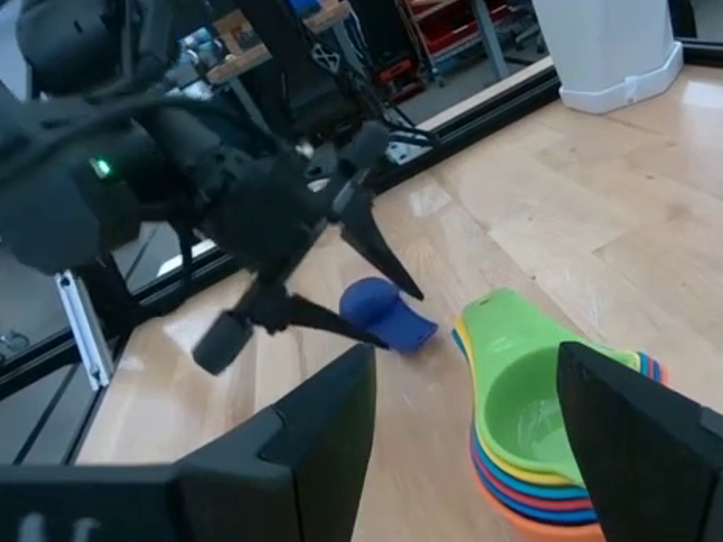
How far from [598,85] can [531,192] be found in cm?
15.6

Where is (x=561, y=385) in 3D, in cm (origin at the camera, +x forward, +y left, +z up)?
(10.0, -4.1, -2.3)

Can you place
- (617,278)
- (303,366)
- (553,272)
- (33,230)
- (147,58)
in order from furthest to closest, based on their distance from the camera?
1. (303,366)
2. (553,272)
3. (617,278)
4. (147,58)
5. (33,230)

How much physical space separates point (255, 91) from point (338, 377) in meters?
2.679

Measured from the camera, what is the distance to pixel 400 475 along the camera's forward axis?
28.1 cm

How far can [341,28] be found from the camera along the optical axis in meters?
2.584

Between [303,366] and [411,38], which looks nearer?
[303,366]

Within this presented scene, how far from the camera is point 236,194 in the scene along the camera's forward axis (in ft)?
0.885

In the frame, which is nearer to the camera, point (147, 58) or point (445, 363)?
point (147, 58)

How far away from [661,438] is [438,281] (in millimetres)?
354

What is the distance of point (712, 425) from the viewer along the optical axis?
6.3 cm

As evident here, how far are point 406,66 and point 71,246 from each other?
12.840 ft

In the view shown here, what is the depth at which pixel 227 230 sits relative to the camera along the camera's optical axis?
10.87 inches

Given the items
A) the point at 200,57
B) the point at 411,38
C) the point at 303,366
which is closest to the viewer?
the point at 303,366

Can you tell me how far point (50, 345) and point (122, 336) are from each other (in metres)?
0.122

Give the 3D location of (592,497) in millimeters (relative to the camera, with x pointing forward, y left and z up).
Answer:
(85, -41, -40)

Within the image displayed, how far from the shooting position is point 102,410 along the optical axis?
522 millimetres

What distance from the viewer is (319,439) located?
67 mm

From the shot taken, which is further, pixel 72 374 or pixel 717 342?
pixel 72 374

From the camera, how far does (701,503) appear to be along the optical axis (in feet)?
0.182

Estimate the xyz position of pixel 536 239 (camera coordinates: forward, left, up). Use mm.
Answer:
(397, -142, 25)

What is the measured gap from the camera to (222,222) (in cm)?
27.7

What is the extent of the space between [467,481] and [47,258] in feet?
0.751
